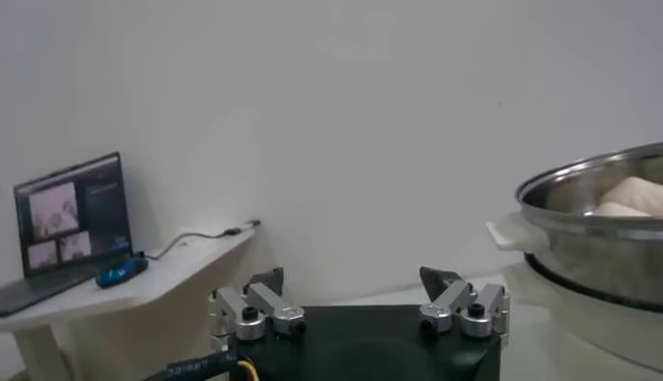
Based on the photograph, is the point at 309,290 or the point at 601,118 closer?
the point at 601,118

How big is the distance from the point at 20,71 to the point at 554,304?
119.4 cm

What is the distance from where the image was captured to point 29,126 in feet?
2.835

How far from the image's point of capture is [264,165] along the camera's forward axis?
29.33 inches

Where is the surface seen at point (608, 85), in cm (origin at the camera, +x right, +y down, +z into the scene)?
(46.9, -18.6, 57.7)

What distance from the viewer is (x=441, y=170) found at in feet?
2.188

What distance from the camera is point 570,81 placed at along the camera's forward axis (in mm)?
588

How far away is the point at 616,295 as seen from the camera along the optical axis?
26.5 centimetres

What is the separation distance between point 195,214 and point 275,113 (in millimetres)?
310

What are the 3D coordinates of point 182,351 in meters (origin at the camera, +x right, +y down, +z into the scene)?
(-0.386, 0.400, 0.858)

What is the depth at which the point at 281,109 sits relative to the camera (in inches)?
28.13

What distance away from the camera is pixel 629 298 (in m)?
0.257

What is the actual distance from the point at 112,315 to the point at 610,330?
103.8 cm

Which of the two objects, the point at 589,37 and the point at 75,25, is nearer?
the point at 589,37

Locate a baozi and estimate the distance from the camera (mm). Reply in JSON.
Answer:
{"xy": [638, 193], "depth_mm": 368}

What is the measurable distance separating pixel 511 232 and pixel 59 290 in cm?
72.8

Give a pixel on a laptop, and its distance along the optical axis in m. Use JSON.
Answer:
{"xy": [61, 224], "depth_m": 0.829}

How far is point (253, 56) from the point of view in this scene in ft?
2.315

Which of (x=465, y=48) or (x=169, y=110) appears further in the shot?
(x=169, y=110)
